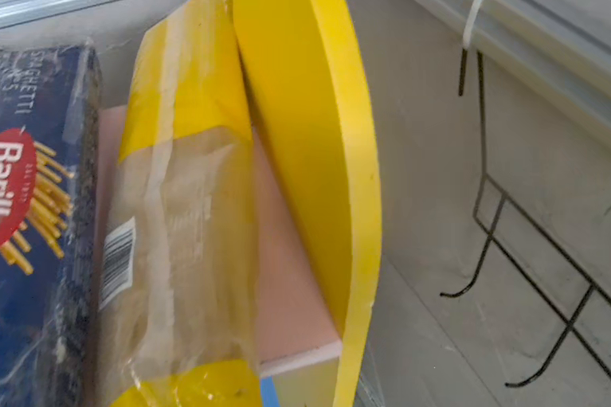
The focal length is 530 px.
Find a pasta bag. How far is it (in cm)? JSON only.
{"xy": [175, 387], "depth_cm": 18.9}
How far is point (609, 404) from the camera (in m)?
0.327
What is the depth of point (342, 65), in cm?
18.4
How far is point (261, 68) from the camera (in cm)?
28.3
